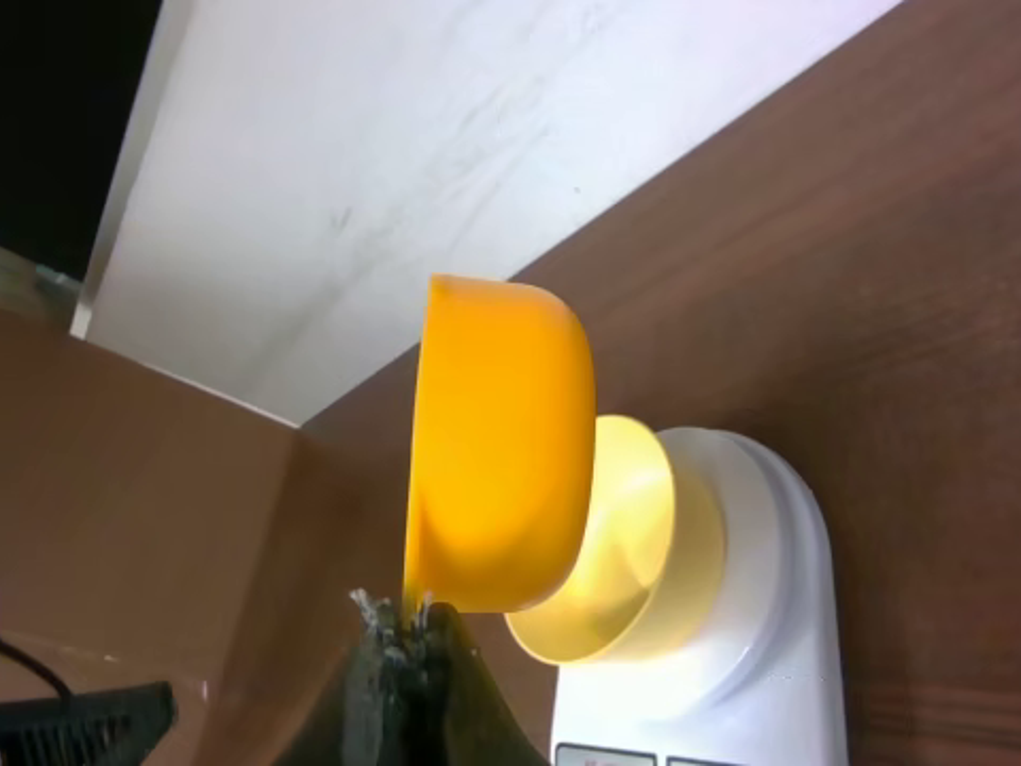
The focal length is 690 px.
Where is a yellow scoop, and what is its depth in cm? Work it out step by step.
Location: (500, 469)
Edge pixels: (491, 610), (514, 283)
Size in the image = √((514 − 491)² + (610 − 283)²) = 328 px
Actual size ≈ 5.2 cm
Distance from the camera = focal length × actual size / size in the image = 690 × 5.2 / 328 = 10.9 cm
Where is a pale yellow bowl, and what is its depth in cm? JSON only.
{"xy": [647, 492], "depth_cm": 35.3}
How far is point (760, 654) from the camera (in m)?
0.283
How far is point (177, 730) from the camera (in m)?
0.911
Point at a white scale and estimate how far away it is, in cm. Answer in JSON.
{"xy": [732, 703], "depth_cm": 28.9}
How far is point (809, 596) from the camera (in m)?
0.283
